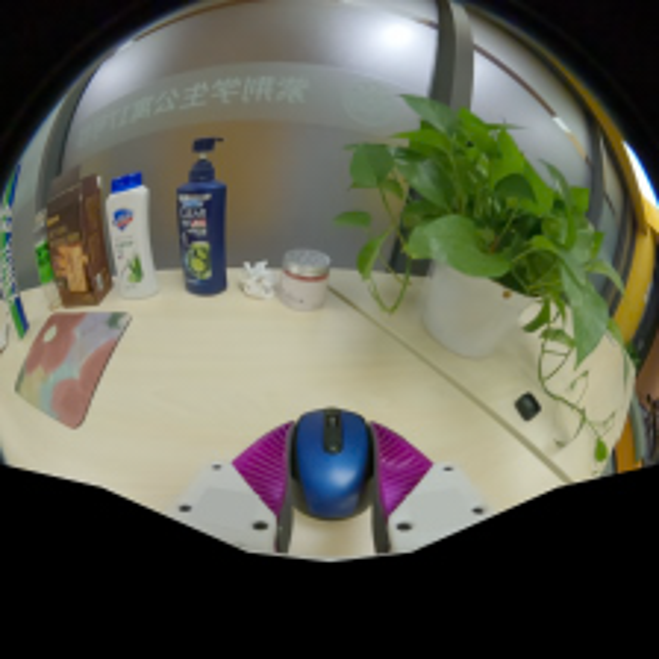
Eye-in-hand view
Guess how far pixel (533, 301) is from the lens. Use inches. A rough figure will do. I'd estimate 10 in.
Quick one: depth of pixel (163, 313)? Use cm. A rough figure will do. 32 cm or so.
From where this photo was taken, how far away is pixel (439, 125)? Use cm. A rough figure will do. Its depth is about 20 cm.
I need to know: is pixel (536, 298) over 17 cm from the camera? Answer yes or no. Yes.
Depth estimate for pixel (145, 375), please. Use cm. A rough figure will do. 23 cm or so.
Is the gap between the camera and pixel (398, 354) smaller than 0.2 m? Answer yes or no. No.
